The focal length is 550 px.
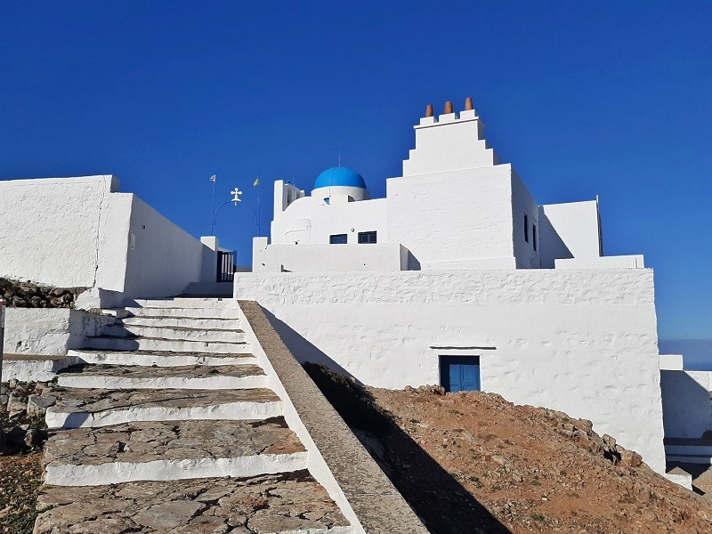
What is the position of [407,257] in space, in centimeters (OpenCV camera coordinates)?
(142, -26, 1509)

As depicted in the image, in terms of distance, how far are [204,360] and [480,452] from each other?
14.4 feet

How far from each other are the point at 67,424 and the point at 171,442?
3.67 feet

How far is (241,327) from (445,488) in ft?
13.1

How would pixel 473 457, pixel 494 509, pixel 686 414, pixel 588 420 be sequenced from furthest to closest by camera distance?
pixel 686 414 > pixel 588 420 > pixel 473 457 > pixel 494 509

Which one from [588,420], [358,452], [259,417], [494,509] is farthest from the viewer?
[588,420]

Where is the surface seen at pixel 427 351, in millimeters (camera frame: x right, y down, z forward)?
(1434, 1701, 10914)

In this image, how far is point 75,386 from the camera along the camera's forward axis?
5.90 metres

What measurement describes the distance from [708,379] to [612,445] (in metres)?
7.08

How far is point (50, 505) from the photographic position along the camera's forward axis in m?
3.59

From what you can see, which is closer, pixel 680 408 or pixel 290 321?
pixel 290 321

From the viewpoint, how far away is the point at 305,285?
11.6 m

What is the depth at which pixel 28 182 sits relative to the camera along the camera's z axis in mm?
11336

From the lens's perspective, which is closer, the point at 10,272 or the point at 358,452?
the point at 358,452

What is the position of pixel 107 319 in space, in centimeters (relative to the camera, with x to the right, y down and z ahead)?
(-376, 80, 825)

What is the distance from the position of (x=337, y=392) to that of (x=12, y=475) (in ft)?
18.4

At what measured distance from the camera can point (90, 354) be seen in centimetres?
675

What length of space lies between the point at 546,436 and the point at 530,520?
99.1 inches

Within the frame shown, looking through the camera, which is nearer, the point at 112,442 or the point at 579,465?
the point at 112,442

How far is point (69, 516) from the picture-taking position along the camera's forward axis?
11.3 feet

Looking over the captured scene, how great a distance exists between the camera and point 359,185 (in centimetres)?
2195

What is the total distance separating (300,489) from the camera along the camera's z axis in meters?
3.88

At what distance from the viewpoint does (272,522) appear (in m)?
3.38
